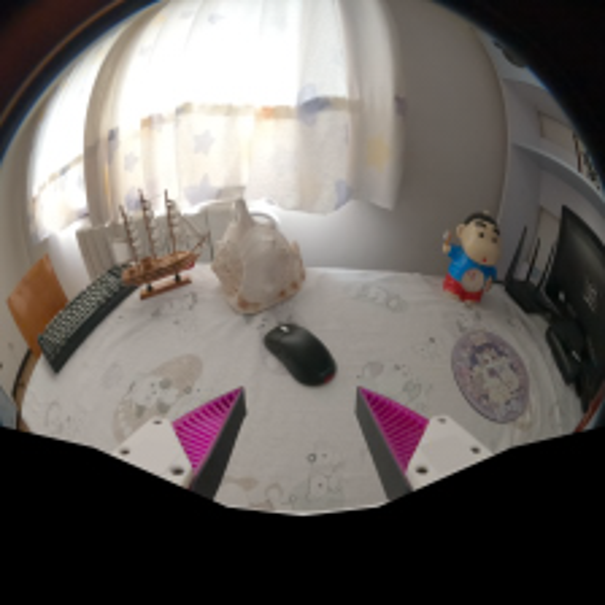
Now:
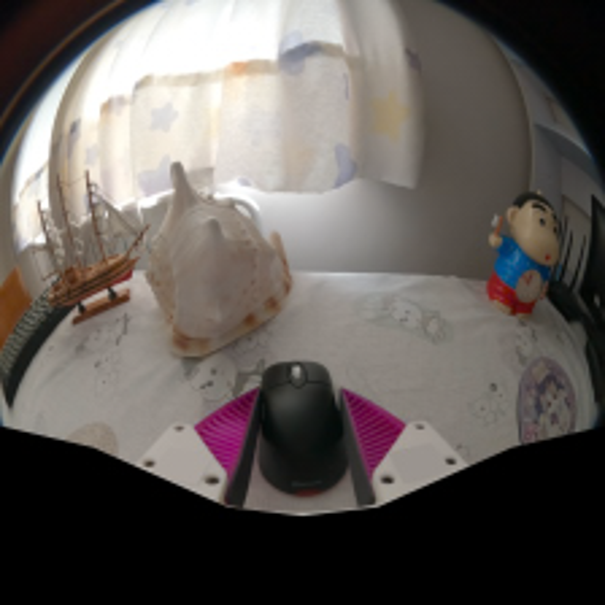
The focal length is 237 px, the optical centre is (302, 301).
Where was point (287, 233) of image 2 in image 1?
[301, 240]
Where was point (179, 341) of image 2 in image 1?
[241, 304]
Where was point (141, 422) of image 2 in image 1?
[220, 349]
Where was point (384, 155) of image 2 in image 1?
[372, 183]
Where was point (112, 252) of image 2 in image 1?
[181, 249]
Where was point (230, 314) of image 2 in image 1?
[274, 289]
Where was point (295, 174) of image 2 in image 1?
[308, 200]
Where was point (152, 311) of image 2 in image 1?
[214, 289]
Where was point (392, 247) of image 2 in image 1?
[378, 251]
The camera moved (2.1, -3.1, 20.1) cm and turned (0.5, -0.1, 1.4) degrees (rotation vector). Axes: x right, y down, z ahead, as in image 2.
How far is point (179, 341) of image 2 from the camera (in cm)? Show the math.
Match in image 1: (241, 304)
Lens distortion: too large to triangulate
Depth by eye ≈ 22.8 cm
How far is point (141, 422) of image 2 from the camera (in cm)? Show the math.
Match in image 1: (220, 349)
Lens distortion: too large to triangulate
Depth by eye ≈ 16.0 cm
